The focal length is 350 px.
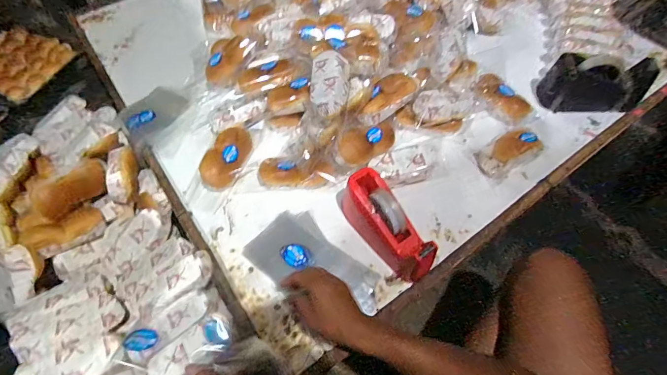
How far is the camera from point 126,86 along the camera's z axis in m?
0.889

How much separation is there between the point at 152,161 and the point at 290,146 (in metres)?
0.309

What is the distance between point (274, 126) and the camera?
0.792 m

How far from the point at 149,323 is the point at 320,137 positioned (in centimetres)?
42.9

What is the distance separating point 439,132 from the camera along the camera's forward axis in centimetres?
76.0

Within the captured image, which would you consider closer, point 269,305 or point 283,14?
point 269,305

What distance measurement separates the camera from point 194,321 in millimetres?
567

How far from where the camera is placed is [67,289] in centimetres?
61.2

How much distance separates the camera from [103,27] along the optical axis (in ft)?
3.329

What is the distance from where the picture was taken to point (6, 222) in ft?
2.190

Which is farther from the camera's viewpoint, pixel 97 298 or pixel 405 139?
pixel 405 139

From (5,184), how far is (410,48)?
927mm

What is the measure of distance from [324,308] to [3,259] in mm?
554

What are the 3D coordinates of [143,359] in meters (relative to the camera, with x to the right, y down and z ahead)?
(-0.295, 0.266, 0.548)

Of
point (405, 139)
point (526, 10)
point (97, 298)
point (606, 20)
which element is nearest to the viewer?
point (97, 298)

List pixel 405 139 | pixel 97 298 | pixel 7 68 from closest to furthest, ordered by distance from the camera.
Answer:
pixel 97 298
pixel 405 139
pixel 7 68

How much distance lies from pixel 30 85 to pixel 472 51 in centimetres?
146.6

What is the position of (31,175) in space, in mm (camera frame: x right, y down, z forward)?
(-687, -27, 804)

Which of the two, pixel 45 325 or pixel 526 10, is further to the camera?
pixel 526 10

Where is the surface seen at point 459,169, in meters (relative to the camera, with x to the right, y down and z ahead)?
(0.262, -0.038, 0.734)

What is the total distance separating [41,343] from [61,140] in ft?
1.599

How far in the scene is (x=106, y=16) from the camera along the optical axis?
3.431 ft

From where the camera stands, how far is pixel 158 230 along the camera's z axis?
0.674 metres
